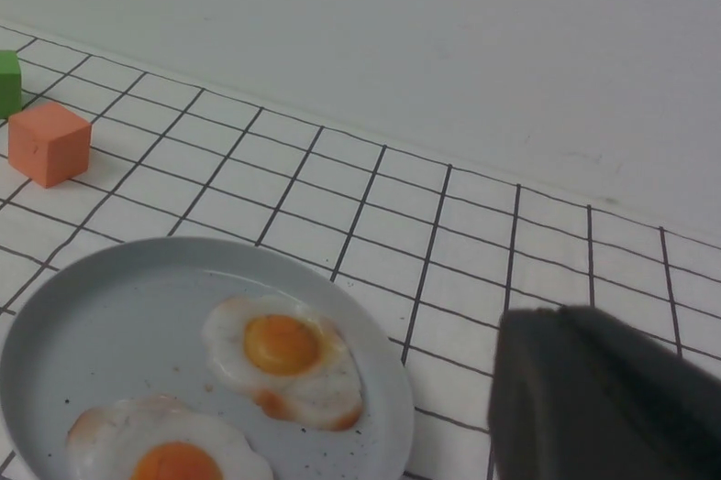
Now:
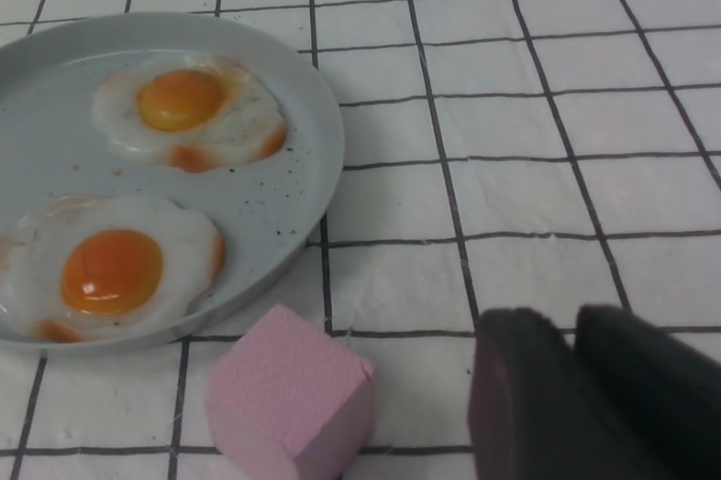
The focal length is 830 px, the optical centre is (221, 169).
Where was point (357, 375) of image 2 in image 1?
out of view
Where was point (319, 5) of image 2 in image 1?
[424, 302]
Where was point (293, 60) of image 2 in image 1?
[384, 346]
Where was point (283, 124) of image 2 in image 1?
[360, 406]
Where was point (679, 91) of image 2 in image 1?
out of view
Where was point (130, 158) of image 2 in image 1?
[223, 380]
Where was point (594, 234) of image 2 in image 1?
out of view
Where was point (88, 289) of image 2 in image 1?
out of view
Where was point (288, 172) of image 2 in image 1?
[350, 453]
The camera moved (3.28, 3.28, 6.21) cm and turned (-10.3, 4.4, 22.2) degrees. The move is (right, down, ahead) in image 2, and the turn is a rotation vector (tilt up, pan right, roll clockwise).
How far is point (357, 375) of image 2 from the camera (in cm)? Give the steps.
Match in image 1: out of view, so can't triangulate
Depth by eye ≈ 22.1 cm
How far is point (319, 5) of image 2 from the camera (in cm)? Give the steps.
Match in image 1: (424, 302)
Lens distortion: small
With the camera's turn undone = (424, 302) rotated by (10.3, -4.4, -22.2) degrees = (364, 82)
Parallax in y = 82 − 5 = 77 px
Pixels from centre = 82 − 169 = -87 px
Depth = (focal length × move down − pixels from centre × move ahead) ÷ parallax = (830 × 3.28 − (-87) × 6.21) ÷ 77 = (2722.4 − (-540.27)) ÷ 77 = 3262.67 ÷ 77 = 42.4 cm
